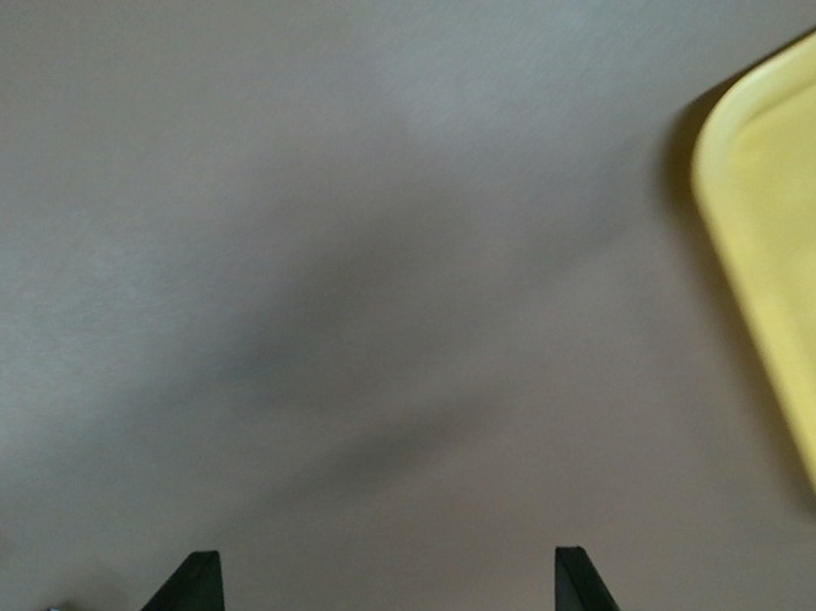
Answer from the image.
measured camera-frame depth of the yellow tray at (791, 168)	258 millimetres
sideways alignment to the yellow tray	180 millimetres to the right
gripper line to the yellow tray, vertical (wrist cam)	133 millimetres up
